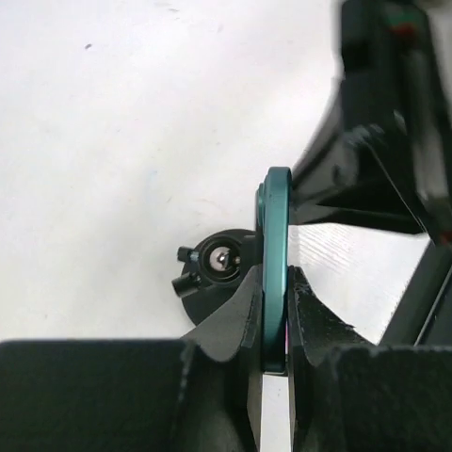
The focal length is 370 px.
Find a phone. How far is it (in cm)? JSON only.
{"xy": [278, 221], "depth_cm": 12.2}
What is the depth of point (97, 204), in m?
0.397
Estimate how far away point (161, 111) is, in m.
0.422
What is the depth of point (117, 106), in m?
0.424
